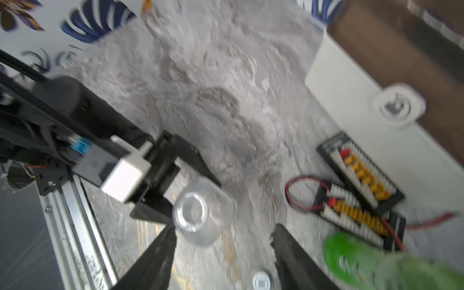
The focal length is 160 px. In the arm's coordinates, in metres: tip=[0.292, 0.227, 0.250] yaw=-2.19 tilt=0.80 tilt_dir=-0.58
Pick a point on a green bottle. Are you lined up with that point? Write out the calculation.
Green bottle: pixel (371, 269)
Going straight down, the gripper lands at: (230, 212)
Offset right in the picture ≈ 0.161 m
Offset up in the picture ≈ -0.049 m
Picture right, in the arm's axes = (cos(yaw), sin(yaw)) = (cos(-2.19), sin(-2.19)) = (-0.580, -0.814)
Picture up, in the arm's axes = (-sin(yaw), cos(yaw)) = (0.814, -0.580)
Move = offset right · picture right + offset up · picture up = 0.161 · (-0.580, -0.814) + (-0.049) · (0.814, -0.580) = (-0.133, -0.103) m
New position = tip + move = (0.292, 0.227) + (-0.133, -0.103) = (0.159, 0.124) m
Distance to move = √((-0.133)² + (-0.103)²) = 0.168 m
Lined up (within 0.02 m)? 0.168 ≥ 0.02, so no
